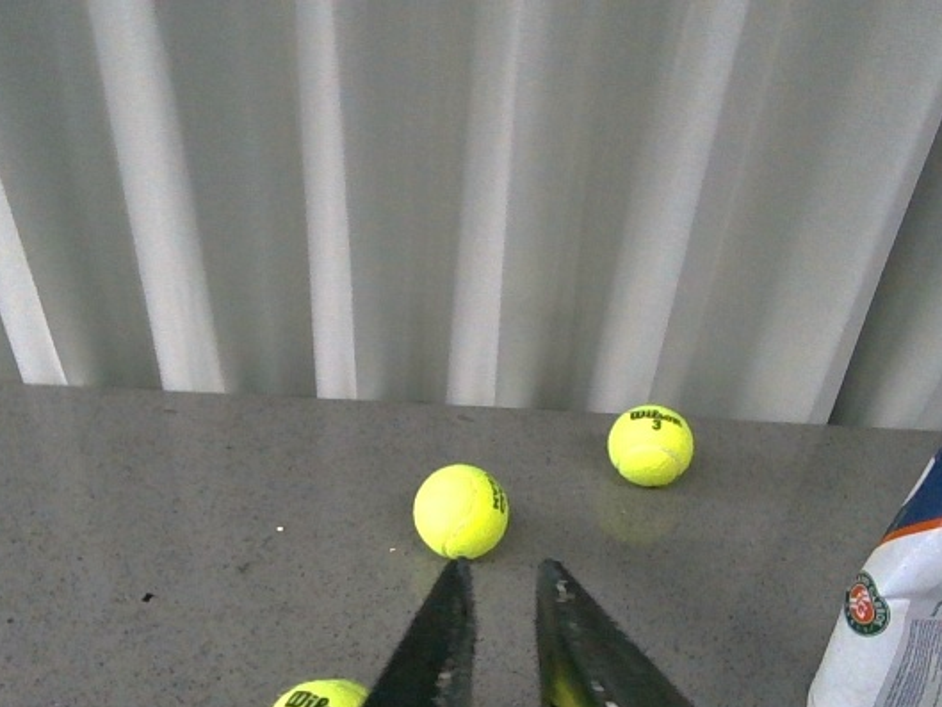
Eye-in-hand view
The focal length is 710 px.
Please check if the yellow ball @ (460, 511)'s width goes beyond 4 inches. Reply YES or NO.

NO

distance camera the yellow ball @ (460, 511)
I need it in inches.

The depth of the yellow ball @ (460, 511) is 19.0 inches.

